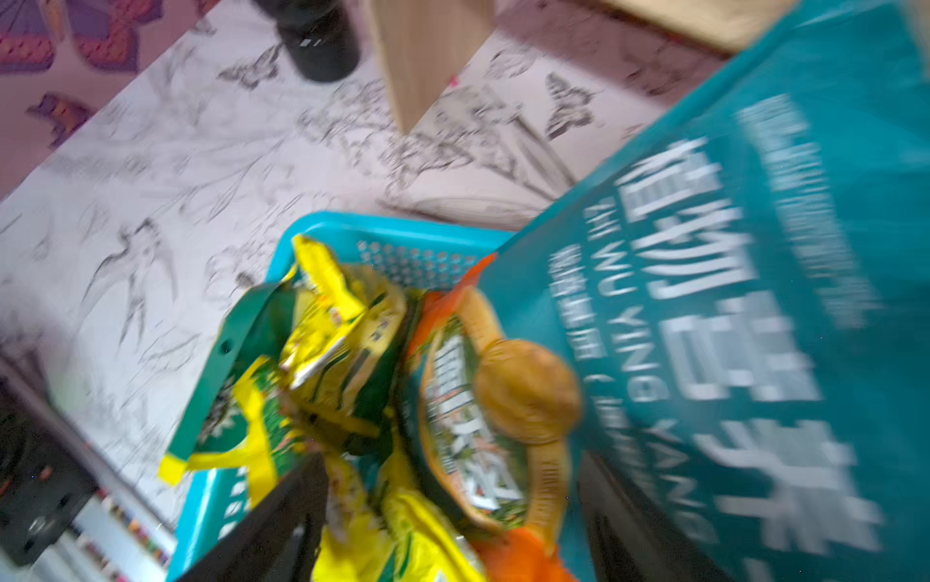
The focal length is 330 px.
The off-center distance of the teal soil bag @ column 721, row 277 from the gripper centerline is 8.4 cm to the right.
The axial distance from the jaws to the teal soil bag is 3.2 cm.
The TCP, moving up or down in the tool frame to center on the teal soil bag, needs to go 4.3 cm up.
